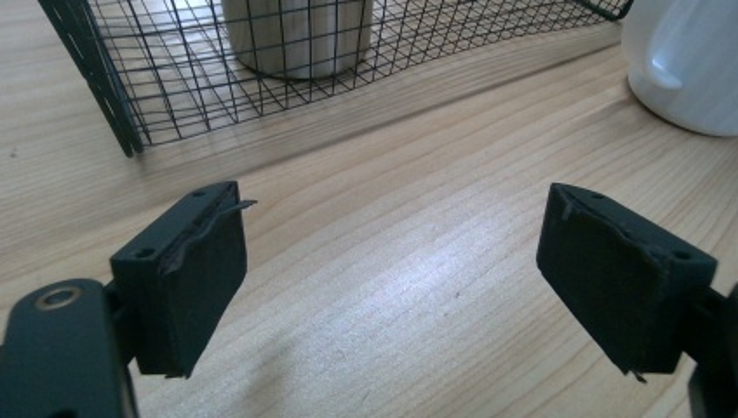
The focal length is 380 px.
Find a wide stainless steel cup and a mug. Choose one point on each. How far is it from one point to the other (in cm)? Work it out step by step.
Wide stainless steel cup: pixel (281, 33), depth ~ 17.8 cm
Mug: pixel (679, 32), depth ~ 19.4 cm
Difference across the image ~ 20.3 cm
Depth difference = 19.4 - 17.8 = 1.6 cm
Total distance = sqrt(difference across the image**2 + depth difference**2) = sqrt(20.3**2 + 1.6**2) = 20.4 cm
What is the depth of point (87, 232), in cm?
15.1
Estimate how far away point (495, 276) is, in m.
0.153
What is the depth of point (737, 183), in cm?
19.9
